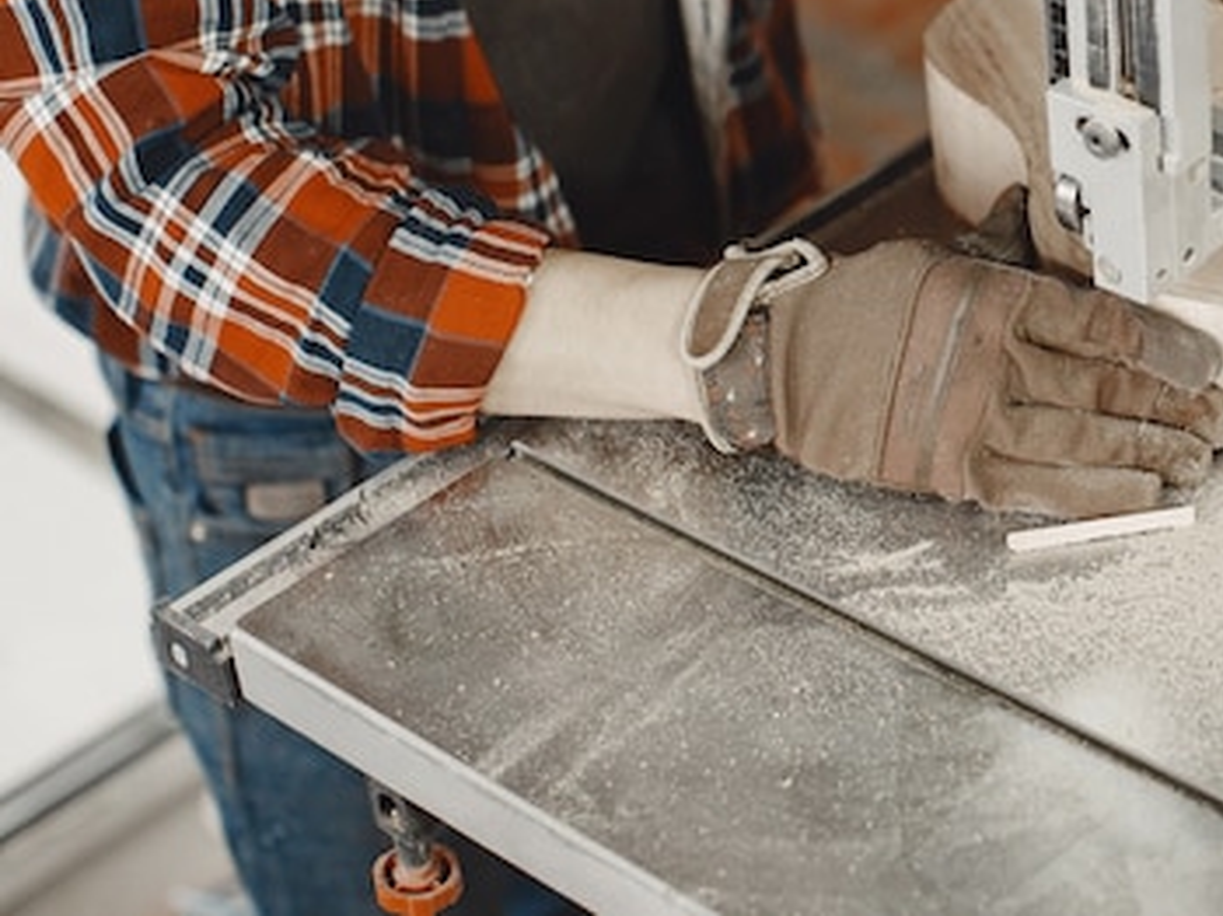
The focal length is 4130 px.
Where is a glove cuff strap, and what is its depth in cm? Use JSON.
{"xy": [742, 337], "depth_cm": 172.1}
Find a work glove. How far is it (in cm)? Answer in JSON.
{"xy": [966, 382], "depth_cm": 169.1}
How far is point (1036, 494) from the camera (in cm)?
170.2
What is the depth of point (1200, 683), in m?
1.618
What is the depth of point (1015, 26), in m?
1.899
